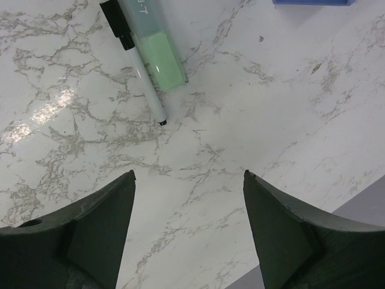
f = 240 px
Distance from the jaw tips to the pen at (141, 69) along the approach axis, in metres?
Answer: 0.089
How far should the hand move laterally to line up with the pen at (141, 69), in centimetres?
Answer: left 3.8
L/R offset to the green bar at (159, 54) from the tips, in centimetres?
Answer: left 2.2
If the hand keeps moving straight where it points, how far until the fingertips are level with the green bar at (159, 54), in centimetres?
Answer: 8.7
